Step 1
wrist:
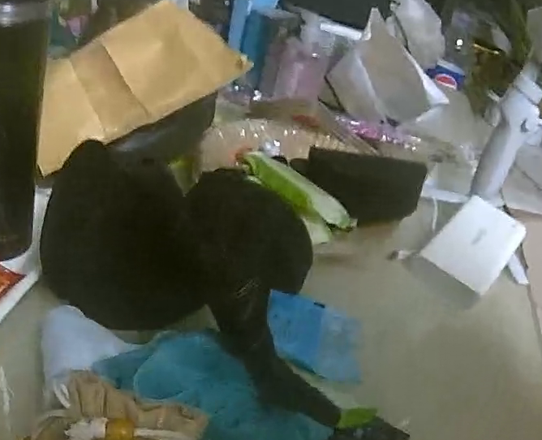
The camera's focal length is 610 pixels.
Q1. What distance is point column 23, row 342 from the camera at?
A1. About 36.8 centimeters.

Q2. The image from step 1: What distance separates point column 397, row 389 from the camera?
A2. 44.6 centimeters or so.

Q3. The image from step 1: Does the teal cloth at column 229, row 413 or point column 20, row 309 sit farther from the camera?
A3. Point column 20, row 309 is farther.

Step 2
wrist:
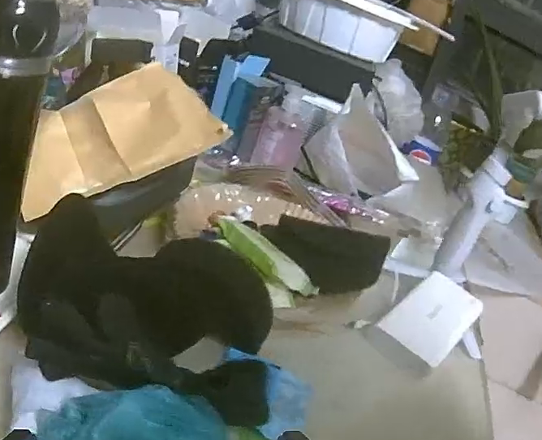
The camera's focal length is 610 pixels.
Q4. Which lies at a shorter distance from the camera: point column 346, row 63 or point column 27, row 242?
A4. The nearer one is point column 27, row 242.

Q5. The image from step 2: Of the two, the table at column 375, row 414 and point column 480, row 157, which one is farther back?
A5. Point column 480, row 157 is farther.

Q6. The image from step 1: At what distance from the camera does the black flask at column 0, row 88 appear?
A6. Roughly 37.0 centimeters from the viewpoint.

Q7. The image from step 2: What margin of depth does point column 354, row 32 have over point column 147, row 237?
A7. I'd say 35.3 centimeters.

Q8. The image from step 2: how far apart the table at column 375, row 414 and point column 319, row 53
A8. About 61.1 centimeters.

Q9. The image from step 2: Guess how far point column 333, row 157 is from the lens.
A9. Roughly 88.1 centimeters from the viewpoint.

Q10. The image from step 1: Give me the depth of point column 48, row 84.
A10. Roughly 48.8 centimeters from the viewpoint.

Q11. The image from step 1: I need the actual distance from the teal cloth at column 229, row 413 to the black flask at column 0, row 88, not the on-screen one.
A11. Just about 26.5 centimeters.

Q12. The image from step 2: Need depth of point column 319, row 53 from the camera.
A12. I'd say 94.3 centimeters.

